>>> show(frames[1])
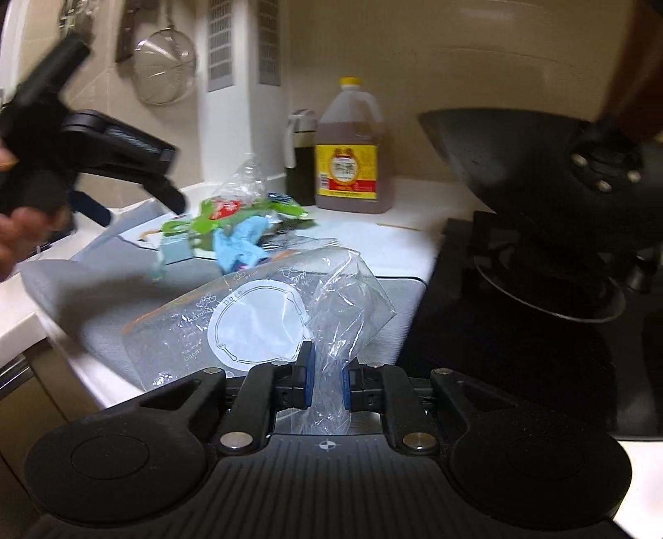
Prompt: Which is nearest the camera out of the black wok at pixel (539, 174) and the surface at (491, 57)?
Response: The black wok at pixel (539, 174).

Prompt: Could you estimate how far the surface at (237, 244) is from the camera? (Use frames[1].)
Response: 32.7 centimeters.

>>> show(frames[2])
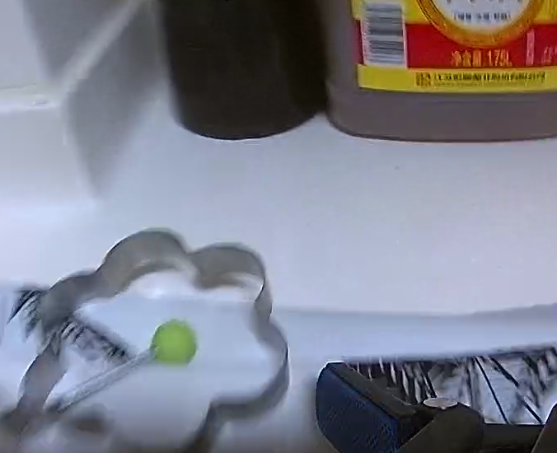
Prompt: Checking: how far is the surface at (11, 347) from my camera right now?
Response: 19.1 centimeters.

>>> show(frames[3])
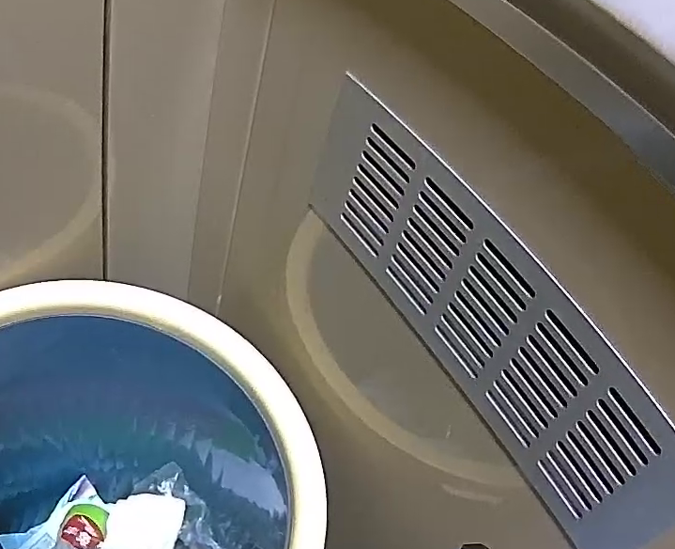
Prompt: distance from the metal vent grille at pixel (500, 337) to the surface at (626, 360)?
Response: 6.2 centimeters.

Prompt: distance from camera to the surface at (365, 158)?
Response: 31.8 centimeters.

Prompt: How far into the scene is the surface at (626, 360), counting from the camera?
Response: 22.8 centimeters.

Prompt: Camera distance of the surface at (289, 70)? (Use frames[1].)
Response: 57.9 centimeters.

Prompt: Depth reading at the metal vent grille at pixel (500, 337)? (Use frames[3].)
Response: 27.9 centimeters.

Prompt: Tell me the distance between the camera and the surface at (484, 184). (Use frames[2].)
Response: 25.5 centimeters.

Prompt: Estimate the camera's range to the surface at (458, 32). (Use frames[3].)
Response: 24.7 centimeters.

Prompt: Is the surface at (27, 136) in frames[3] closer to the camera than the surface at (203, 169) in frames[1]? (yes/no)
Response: Yes.

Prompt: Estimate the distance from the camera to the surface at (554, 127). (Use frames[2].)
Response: 26.9 centimeters.

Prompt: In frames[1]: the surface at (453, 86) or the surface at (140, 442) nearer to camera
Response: The surface at (140, 442).

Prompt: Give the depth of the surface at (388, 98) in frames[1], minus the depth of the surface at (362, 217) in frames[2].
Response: 28.4 centimeters.

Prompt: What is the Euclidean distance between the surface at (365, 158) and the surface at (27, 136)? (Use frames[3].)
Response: 18.7 centimeters.

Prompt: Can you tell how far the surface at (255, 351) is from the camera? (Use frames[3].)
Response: 47.2 centimeters.

